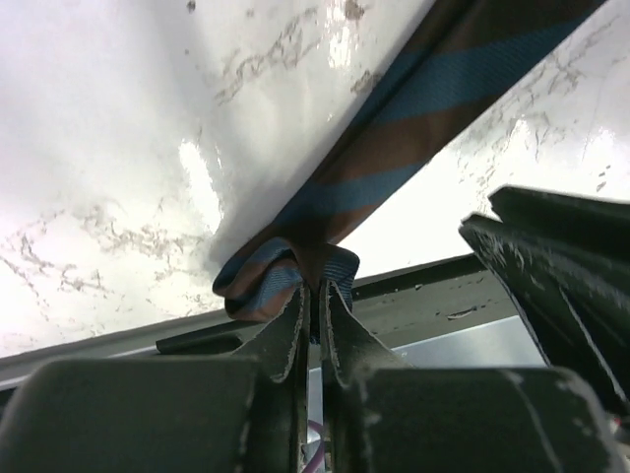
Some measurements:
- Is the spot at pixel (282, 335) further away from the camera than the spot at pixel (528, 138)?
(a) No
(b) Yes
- (a)
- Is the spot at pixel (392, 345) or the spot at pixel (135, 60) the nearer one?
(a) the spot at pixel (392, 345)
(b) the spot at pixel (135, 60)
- (a)
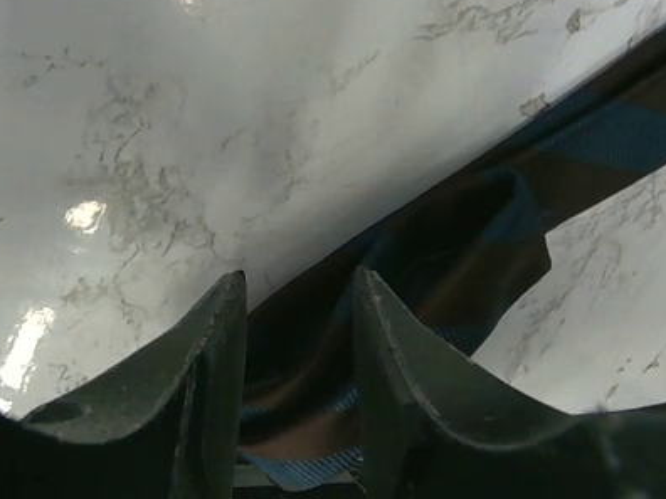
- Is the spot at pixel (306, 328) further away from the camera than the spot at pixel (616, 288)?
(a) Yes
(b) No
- (b)
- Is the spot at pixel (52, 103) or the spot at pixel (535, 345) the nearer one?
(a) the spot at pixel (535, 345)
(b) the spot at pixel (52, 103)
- (b)
